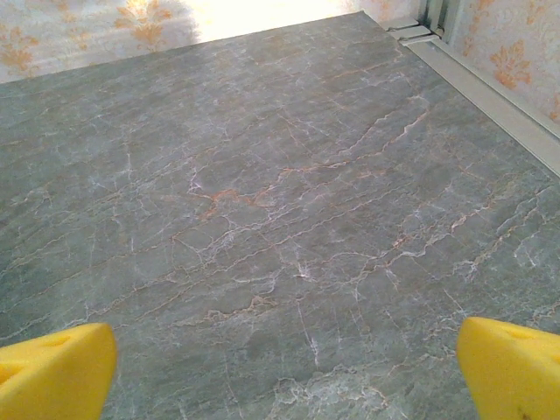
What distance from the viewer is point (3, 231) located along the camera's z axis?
22.6cm

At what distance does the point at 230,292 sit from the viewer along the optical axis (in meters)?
0.180

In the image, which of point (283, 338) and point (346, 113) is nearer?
point (283, 338)

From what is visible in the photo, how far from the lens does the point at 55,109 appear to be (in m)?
0.329

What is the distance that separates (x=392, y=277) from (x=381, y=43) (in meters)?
0.278

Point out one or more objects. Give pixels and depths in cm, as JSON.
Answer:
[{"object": "aluminium rail", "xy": [491, 91], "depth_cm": 31.0}]

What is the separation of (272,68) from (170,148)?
13.9 cm

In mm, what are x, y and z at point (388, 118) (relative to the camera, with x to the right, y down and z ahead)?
(82, -70, 268)

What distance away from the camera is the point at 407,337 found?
156mm

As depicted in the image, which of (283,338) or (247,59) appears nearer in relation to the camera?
(283,338)

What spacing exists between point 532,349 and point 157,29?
1.419 ft

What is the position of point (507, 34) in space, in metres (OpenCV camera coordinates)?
(0.233, -0.179, 0.351)

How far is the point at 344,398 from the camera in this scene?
0.142m

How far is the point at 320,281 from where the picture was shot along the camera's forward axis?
0.180 meters

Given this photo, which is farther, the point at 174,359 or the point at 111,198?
the point at 111,198

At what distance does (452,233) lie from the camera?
19.2 centimetres

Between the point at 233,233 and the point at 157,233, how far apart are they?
0.158ft

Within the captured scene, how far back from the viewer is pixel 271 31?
0.402 metres
